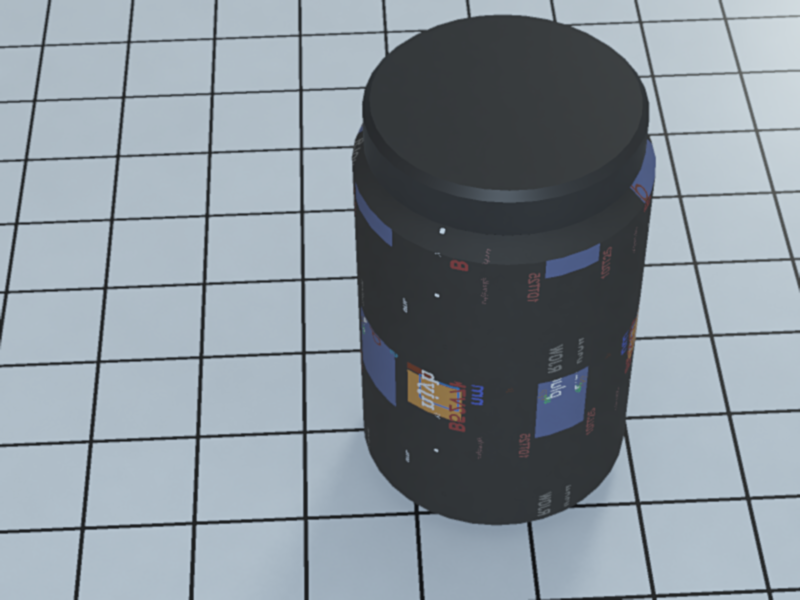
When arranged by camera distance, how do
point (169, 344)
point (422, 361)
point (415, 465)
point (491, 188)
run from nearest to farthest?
point (491, 188)
point (422, 361)
point (415, 465)
point (169, 344)

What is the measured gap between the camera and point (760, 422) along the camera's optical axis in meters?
0.549

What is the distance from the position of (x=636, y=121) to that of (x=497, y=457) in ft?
0.347

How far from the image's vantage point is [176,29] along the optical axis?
27.08 inches

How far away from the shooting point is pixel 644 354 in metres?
0.569

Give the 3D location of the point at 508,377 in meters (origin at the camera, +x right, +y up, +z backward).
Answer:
(0.029, -0.020, -0.469)

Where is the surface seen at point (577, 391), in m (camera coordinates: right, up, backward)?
(0.048, -0.025, -0.481)

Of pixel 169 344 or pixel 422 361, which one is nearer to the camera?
pixel 422 361

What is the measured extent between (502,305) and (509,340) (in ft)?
0.044

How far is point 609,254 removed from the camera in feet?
1.473

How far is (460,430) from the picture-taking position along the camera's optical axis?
19.18 inches

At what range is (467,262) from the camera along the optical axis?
17.31 inches

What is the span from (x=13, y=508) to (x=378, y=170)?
167 millimetres

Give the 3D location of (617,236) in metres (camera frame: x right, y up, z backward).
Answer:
(0.055, 0.016, -0.447)

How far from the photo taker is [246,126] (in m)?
0.648

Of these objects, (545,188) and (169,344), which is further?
(169,344)

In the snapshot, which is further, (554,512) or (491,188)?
(554,512)

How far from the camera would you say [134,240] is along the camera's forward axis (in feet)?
1.994

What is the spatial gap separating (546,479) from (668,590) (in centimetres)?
4.7

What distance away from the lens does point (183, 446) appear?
21.46 inches

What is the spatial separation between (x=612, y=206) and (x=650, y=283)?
0.488ft

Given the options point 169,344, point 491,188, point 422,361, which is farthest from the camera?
point 169,344

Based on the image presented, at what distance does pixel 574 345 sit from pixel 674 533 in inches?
3.36
